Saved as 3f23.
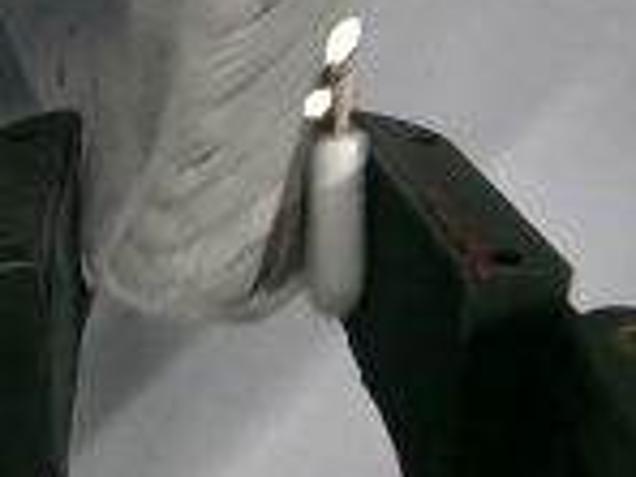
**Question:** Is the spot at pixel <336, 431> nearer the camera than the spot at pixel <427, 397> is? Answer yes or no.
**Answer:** no

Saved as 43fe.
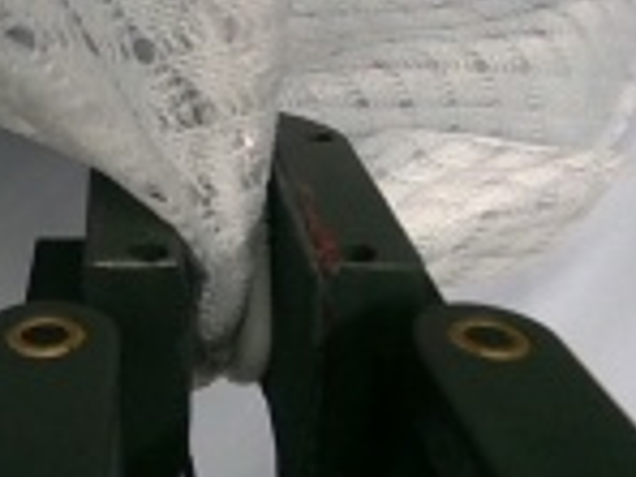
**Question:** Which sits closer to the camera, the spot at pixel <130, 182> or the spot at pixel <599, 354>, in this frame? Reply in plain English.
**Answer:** Going with the spot at pixel <130, 182>.

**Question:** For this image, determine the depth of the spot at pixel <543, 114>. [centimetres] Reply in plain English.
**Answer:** 15.3 cm from the camera.

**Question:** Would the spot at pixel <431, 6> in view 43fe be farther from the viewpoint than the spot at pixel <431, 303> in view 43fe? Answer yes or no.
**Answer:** yes

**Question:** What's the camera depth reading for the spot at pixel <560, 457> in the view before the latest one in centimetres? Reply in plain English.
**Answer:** Roughly 7.1 cm from the viewpoint.

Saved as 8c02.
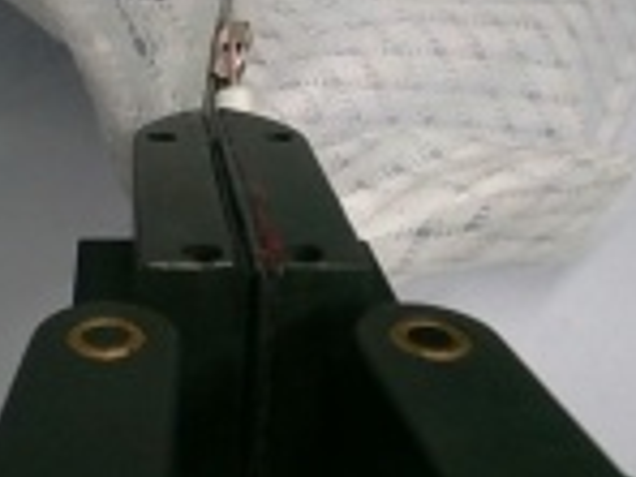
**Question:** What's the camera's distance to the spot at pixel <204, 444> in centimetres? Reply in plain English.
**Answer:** Roughly 7.9 cm from the viewpoint.

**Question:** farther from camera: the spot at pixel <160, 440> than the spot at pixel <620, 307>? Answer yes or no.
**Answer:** no

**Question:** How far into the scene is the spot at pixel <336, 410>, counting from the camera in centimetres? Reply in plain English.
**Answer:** 7.8 cm or so.

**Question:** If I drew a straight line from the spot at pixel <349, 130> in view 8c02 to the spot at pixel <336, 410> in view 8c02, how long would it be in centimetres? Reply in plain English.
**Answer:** Just about 8.3 cm.

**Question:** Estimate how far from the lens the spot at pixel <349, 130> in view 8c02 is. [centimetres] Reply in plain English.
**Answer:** Maybe 15.5 cm.

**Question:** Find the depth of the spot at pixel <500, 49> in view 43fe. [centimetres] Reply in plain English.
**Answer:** It's 14.8 cm away.

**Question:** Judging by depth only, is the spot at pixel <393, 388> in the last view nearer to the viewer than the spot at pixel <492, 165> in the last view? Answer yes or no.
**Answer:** yes

